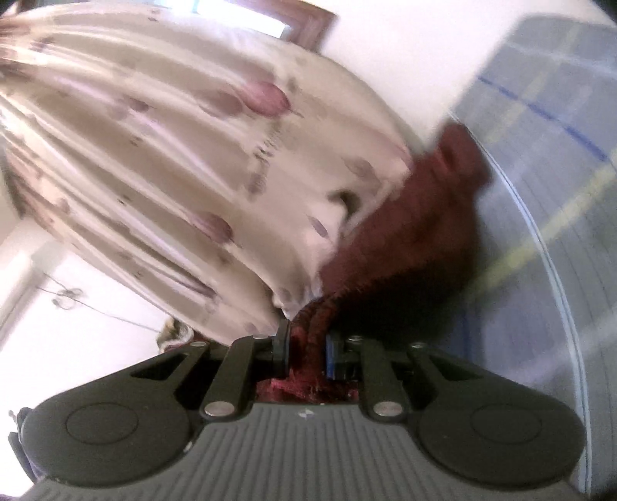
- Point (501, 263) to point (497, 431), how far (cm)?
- That's roughly 24.9 cm.
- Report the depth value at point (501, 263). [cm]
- Estimated at 23.4 cm.
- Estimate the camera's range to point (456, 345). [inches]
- Point (456, 345) sits about 9.5 in away.
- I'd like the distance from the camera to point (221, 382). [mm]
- Close to 66 mm.
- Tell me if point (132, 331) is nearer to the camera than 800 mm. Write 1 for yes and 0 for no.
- 0
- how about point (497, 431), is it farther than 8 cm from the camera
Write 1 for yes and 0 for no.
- 0
